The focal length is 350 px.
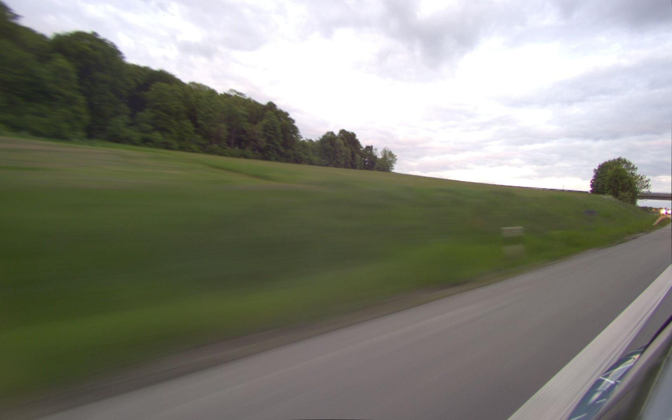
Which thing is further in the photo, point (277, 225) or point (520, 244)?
point (520, 244)

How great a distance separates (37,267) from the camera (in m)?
4.55

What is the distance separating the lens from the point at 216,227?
6902 mm

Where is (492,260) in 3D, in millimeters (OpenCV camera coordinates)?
(3944, 1283, 8513)

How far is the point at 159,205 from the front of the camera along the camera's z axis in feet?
23.5

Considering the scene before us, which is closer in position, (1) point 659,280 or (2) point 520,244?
(1) point 659,280

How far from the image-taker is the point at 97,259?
5111 mm

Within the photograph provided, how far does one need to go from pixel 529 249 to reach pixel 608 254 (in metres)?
2.62

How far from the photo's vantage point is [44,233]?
5.24 meters

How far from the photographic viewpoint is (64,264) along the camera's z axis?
4888 mm

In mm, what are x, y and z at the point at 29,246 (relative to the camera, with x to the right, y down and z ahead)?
(-4237, 543, 4871)

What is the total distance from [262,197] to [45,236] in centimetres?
488

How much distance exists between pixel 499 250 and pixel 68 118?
8113 cm

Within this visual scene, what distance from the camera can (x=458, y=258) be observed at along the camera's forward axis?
804 cm

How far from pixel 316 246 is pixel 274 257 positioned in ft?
3.69

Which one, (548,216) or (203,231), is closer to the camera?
(203,231)

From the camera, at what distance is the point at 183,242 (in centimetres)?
623

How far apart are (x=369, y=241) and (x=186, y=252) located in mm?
4177

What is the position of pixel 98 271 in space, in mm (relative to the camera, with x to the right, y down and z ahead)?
(-3322, 896, 4956)

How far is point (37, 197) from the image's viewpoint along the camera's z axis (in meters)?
6.17

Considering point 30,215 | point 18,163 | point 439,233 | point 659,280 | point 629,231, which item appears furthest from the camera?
point 629,231

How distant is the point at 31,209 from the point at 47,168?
11699 millimetres

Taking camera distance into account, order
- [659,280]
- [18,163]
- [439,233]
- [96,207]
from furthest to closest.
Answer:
[18,163] → [439,233] → [659,280] → [96,207]
